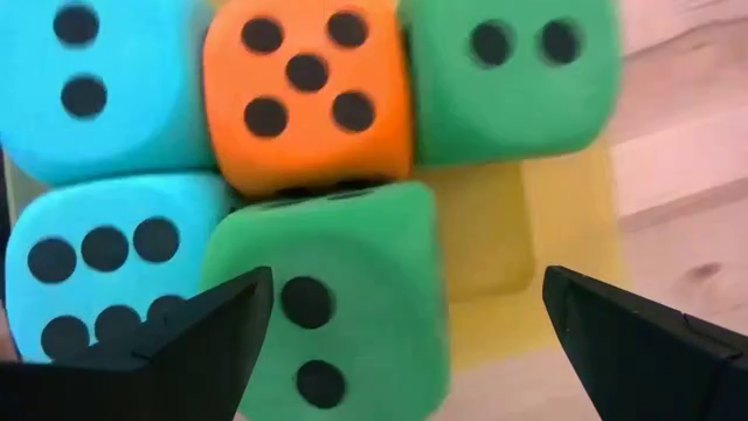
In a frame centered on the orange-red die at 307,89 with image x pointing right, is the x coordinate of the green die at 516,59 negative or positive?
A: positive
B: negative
A
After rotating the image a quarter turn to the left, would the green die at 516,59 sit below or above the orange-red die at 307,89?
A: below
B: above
B
